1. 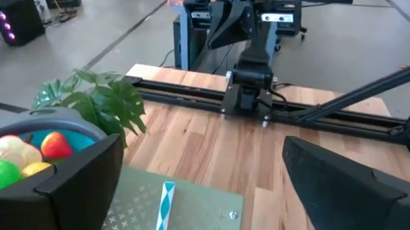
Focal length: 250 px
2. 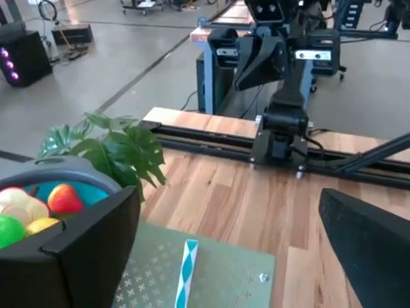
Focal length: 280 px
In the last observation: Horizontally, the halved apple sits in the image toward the left.
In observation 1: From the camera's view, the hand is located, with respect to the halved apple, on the right.
